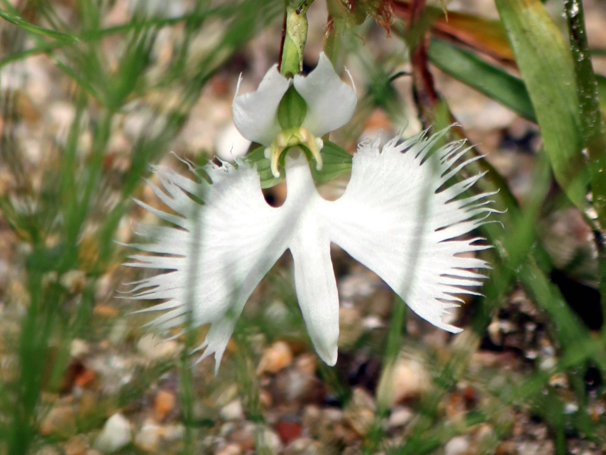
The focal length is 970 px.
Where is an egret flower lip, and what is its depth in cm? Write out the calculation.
Pixel: (308, 225)
Edges: (126, 264), (492, 209)
Size in the image = √((492 - 126)² + (264 - 209)²) = 370 px
Real size ≈ 2.9 cm
Depth = focal length · real size / size in the image = 970 · 2.9 / 370 = 7.6 cm
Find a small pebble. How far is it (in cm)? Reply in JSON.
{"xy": [405, 381], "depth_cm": 9.2}
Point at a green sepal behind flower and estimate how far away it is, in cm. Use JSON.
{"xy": [291, 110], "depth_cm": 7.9}
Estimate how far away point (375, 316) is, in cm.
9.9
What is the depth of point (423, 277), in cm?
7.4
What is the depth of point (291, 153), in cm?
8.0
